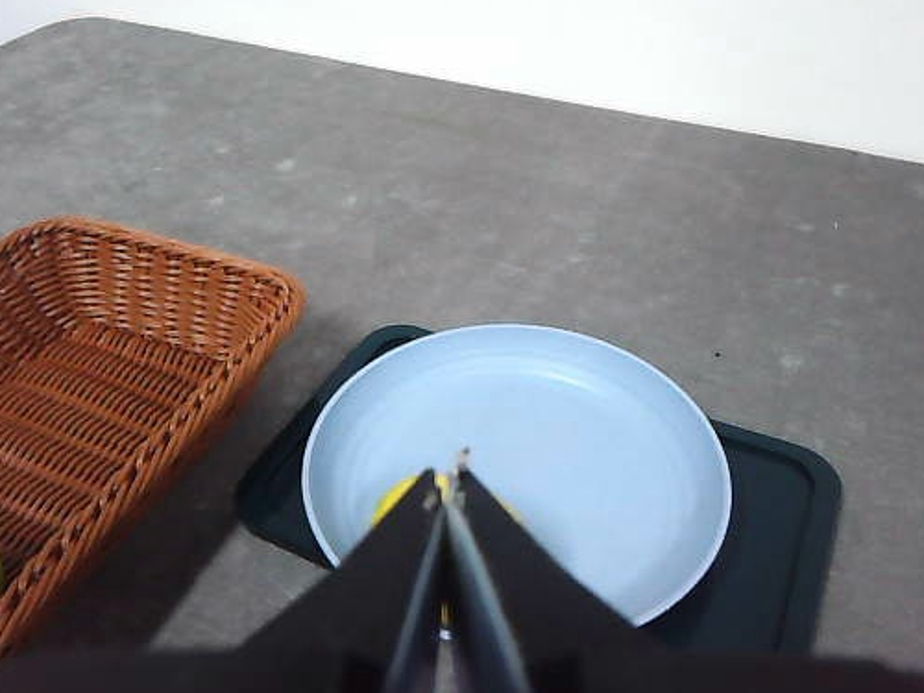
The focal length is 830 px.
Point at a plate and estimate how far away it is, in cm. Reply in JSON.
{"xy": [601, 453], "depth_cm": 42.3}
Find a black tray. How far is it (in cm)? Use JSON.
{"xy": [756, 601], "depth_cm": 36.5}
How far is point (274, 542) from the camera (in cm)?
39.8
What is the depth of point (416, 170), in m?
0.671
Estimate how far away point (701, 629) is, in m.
0.356
